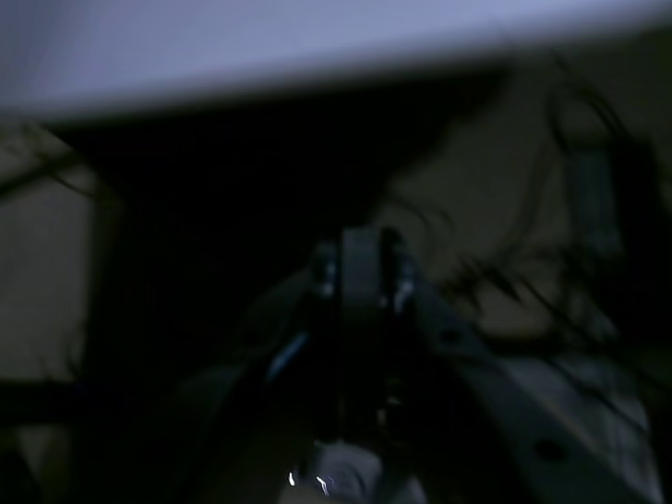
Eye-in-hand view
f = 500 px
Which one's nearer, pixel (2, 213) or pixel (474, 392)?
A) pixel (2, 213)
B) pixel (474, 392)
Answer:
B
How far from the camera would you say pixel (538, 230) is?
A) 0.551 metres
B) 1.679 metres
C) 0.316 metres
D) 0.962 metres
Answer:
A
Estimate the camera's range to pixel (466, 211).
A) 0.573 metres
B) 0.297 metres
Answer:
A
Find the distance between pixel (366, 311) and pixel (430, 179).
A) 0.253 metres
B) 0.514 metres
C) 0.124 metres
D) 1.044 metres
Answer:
B
